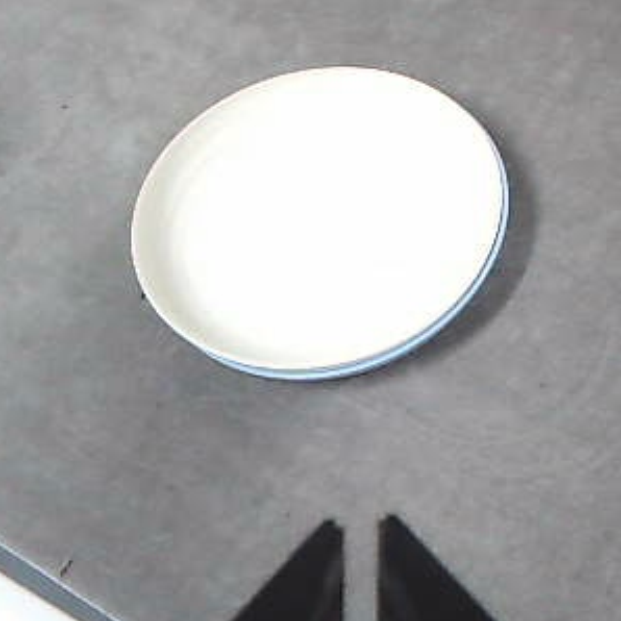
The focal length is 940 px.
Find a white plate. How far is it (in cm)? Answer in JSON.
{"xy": [319, 224], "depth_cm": 52.5}
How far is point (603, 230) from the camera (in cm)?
49.2
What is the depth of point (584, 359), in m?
0.457
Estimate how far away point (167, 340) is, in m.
0.525
